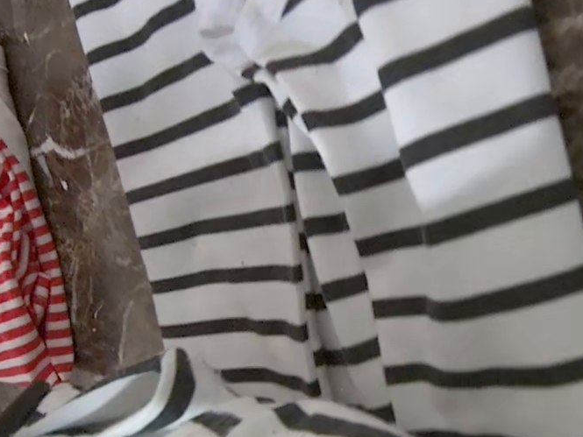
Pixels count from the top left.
What's the range from the camera to the spot at (37,207)? Round it. The camera's distance to the spot at (37,207) comes out to 14 inches.
What is the distance between the camera and the spot at (205,303)? Round it. The spot at (205,303) sits 9 inches from the camera.
Can you tell how far the spot at (559,236) is from the camera? Round it. From the lens, the spot at (559,236) is about 5 inches away.
distance camera the spot at (459,55)
Round it. Judging by eye, the spot at (459,55) is 5 inches from the camera.
Compute the depth of the spot at (343,15) in camera coordinates. Round it. From the lens, the spot at (343,15) is about 6 inches away.
How far is the spot at (343,15) away from the spot at (559,236)? Round it. The distance from the spot at (343,15) to the spot at (559,236) is 3 inches.
What is the depth value of the spot at (311,175)? Round it. The z-distance from the camera to the spot at (311,175) is 7 inches.
